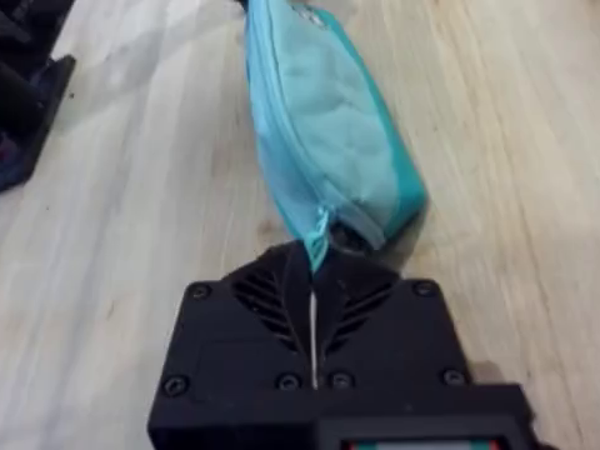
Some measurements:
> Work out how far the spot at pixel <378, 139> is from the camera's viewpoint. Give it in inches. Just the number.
9.2
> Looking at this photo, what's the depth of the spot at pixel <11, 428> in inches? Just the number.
12.6
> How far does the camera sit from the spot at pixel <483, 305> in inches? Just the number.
8.4
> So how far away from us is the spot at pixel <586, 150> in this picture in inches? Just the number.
8.9
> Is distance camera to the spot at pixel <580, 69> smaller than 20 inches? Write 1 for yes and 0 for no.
1
